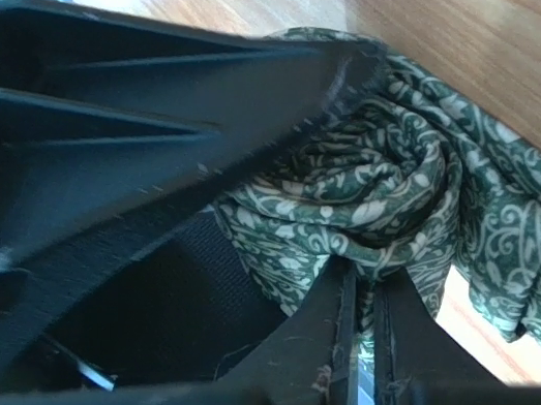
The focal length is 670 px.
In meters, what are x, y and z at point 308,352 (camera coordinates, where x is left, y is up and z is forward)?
(-0.005, -0.020, 0.090)

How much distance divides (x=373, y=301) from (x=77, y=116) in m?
0.066

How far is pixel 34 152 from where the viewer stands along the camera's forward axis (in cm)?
13.8

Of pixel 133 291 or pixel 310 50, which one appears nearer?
pixel 310 50

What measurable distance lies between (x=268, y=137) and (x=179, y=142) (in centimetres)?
1.8

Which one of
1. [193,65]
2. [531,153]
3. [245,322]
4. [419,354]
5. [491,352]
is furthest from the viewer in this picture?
[491,352]

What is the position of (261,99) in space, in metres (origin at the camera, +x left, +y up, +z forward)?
(0.001, 0.020, 0.128)

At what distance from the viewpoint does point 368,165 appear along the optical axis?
132 millimetres

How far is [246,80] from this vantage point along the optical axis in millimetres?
132

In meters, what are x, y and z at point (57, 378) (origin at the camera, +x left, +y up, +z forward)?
(0.049, -0.041, 0.165)

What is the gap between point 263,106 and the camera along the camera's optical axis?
4.98 inches

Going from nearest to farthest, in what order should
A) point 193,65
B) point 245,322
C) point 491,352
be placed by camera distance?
1. point 193,65
2. point 245,322
3. point 491,352

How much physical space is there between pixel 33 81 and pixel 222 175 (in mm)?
54

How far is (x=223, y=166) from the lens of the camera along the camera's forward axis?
121mm

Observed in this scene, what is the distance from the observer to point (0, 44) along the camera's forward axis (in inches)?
5.65

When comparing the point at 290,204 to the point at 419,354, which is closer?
the point at 419,354

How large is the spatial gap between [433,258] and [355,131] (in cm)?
3.1

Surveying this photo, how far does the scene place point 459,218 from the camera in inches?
5.46

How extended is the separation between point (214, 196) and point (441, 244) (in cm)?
4.6

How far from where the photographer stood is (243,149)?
12.2cm

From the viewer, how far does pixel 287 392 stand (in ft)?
0.253

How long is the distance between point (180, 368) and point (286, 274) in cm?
4.4

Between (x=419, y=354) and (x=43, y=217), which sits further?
(x=43, y=217)
